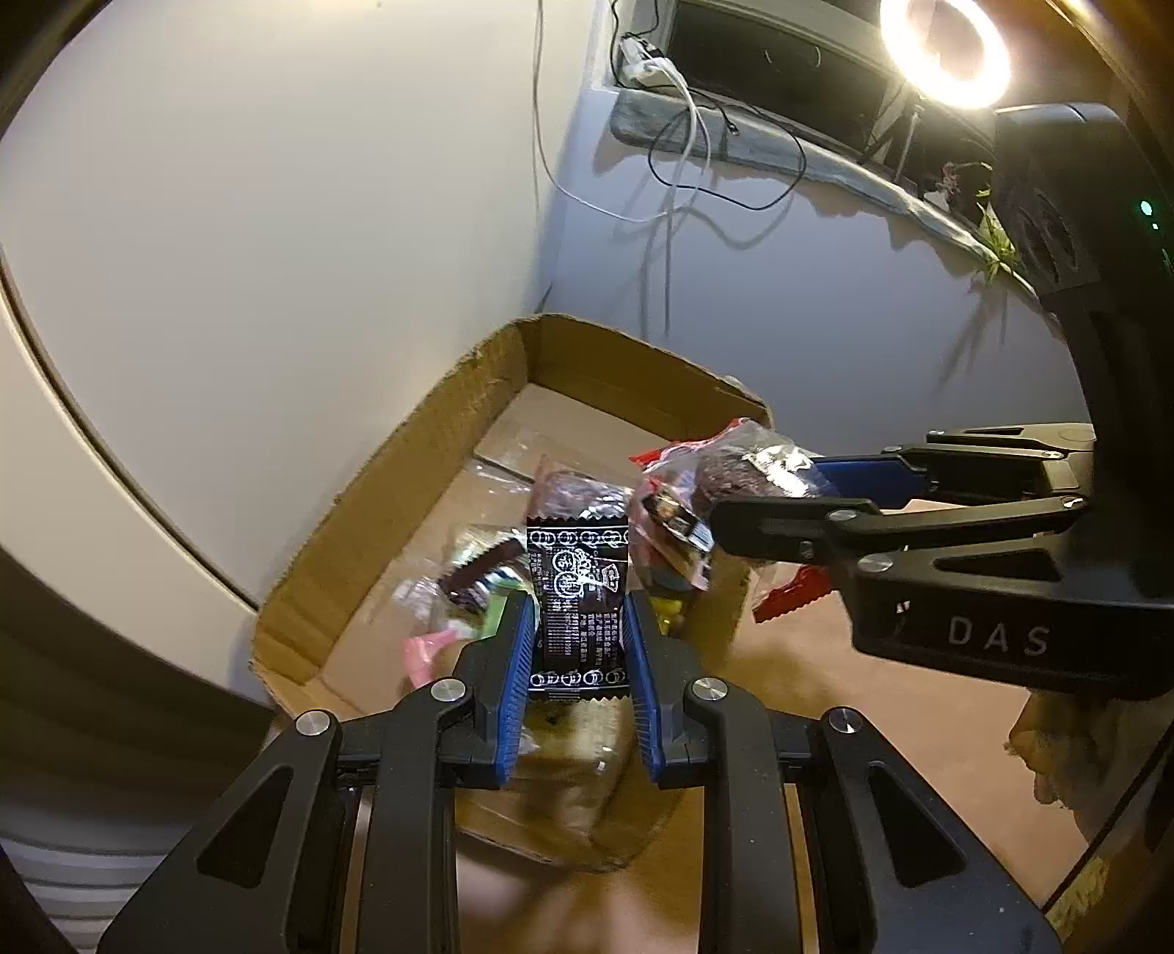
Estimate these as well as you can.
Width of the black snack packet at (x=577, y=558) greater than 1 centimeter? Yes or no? Yes
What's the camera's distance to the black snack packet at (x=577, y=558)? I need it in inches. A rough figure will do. Roughly 5 inches
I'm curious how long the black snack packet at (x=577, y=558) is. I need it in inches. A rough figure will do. Roughly 2 inches
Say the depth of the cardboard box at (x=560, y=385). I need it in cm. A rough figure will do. Roughly 31 centimeters
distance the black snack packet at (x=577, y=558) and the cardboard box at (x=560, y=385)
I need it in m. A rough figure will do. Roughly 0.21 meters
